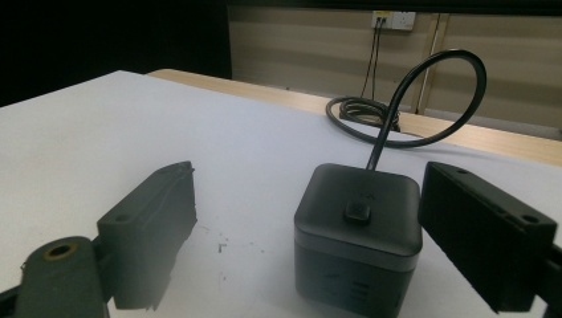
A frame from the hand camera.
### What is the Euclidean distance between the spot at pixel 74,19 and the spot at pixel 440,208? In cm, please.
98.2

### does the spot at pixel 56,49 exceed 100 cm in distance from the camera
no

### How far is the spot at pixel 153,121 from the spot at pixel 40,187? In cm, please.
14.3

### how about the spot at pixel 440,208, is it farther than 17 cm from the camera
no

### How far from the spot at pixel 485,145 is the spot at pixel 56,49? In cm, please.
95.6

